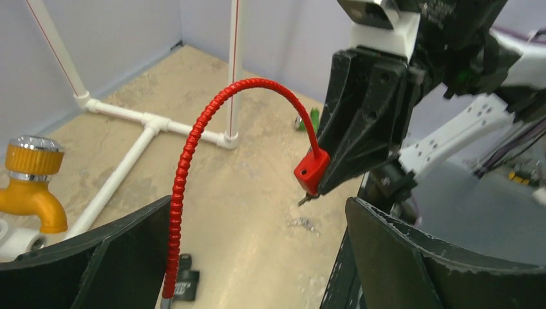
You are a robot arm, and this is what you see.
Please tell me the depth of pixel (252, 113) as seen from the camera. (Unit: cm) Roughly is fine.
79 cm
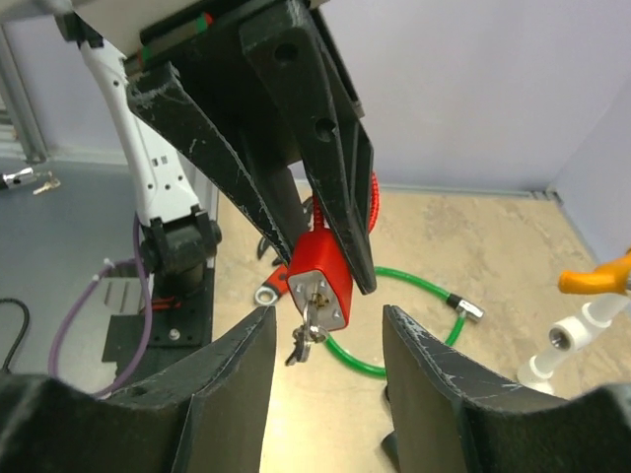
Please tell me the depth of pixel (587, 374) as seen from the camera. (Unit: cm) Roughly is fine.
62 cm
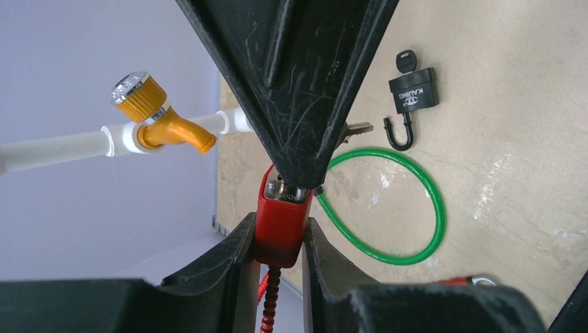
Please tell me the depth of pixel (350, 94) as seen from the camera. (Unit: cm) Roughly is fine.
8 cm
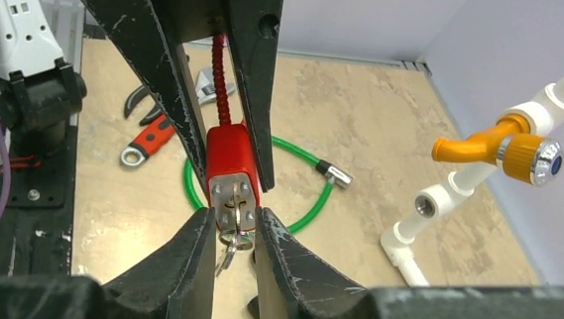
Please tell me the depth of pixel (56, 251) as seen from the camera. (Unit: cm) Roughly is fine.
48 cm
